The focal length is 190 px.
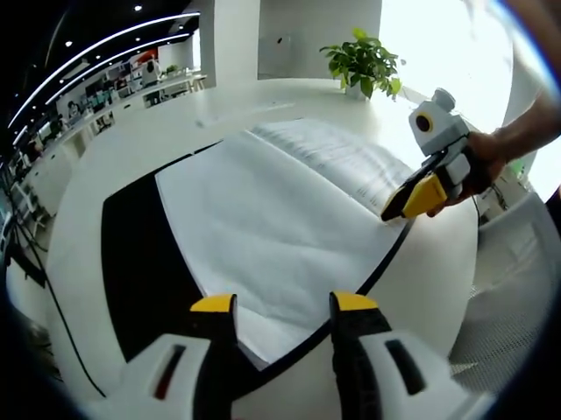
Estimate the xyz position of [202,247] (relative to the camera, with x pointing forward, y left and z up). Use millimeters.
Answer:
(162, 76, -35)

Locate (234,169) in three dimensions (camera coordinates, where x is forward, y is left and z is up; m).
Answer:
(0.243, 0.066, 0.056)

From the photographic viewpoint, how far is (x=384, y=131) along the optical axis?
0.407 m

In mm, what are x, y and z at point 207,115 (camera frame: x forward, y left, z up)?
(426, 204, 256)

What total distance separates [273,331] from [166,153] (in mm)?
337

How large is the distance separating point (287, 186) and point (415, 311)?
7.80 inches

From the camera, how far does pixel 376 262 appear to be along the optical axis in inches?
6.07

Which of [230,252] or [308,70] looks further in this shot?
[308,70]

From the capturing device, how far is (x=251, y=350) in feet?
0.342

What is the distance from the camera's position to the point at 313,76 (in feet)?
7.500

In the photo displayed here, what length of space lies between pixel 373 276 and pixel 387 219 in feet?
0.226

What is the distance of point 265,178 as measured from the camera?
0.747ft

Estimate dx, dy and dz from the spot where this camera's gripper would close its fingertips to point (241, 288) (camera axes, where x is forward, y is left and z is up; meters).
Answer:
(0.023, 0.037, -0.005)

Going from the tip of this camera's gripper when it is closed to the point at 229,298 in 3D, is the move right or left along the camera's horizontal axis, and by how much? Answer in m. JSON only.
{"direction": "left", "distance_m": 0.034}

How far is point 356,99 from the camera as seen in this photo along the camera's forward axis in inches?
26.81

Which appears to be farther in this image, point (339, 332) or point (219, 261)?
point (219, 261)

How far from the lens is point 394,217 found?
0.587ft

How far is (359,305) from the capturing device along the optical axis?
8.4cm

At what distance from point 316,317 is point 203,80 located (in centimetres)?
327.8

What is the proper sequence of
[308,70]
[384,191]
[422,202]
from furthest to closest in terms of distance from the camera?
1. [308,70]
2. [384,191]
3. [422,202]

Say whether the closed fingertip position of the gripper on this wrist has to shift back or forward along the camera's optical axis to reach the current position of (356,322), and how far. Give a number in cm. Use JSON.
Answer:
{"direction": "back", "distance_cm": 4.6}

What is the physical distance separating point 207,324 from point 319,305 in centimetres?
9.1

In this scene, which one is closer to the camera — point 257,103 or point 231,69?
point 257,103

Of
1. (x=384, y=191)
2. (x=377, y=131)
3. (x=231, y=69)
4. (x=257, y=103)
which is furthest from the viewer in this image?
(x=231, y=69)

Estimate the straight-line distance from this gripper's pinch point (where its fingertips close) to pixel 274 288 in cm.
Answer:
2.6

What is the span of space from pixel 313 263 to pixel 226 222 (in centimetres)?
9.5

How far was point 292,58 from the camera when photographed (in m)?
2.272
